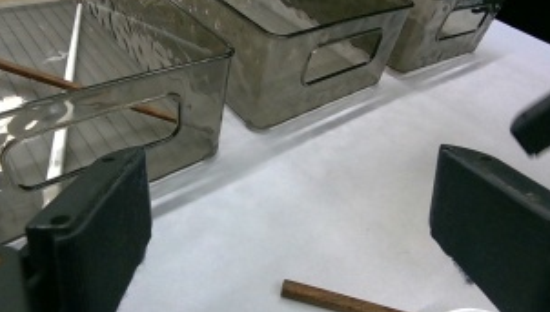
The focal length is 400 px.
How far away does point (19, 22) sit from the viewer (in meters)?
0.326

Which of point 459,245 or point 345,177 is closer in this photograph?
point 459,245

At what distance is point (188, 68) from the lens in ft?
0.631

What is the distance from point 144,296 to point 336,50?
0.292 meters

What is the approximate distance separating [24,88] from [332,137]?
0.223 meters

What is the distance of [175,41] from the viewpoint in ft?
0.829

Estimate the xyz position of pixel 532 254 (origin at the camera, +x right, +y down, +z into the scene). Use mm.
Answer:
(48, 18, 75)

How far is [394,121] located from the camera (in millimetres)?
326

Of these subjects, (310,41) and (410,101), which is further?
(410,101)

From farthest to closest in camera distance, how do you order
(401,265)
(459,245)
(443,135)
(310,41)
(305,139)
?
(443,135) > (305,139) > (310,41) > (401,265) > (459,245)

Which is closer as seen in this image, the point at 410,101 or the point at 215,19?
the point at 215,19

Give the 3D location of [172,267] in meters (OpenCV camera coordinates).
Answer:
(-0.051, 0.055, 0.197)

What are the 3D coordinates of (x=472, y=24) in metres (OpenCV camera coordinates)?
(0.202, -0.135, 0.406)

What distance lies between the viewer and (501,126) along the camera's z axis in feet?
1.150

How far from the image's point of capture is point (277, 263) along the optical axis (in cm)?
21.0

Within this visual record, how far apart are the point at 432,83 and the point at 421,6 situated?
0.079 meters

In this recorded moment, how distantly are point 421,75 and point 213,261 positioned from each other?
29.0 cm

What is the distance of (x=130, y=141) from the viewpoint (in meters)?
0.251

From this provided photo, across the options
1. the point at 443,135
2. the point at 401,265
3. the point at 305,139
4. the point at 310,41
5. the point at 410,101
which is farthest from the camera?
the point at 410,101

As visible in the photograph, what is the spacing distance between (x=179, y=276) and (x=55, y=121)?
92 millimetres

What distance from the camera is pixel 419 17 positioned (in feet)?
1.126

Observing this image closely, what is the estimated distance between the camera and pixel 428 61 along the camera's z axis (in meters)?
0.399

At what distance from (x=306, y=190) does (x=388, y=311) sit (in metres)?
0.085
